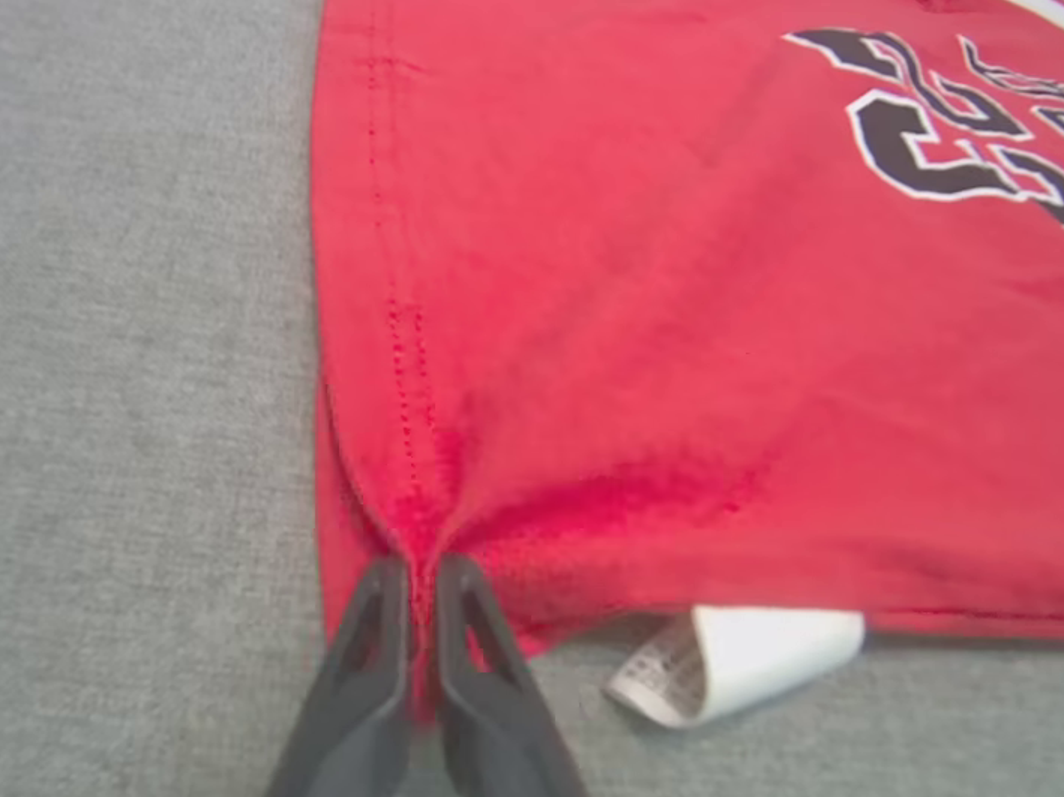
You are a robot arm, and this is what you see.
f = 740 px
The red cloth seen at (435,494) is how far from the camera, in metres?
0.109 metres
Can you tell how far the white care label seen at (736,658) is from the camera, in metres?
0.101 metres
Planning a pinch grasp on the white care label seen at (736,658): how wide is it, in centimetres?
1.5 centimetres
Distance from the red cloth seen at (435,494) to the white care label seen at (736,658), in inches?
1.9 inches
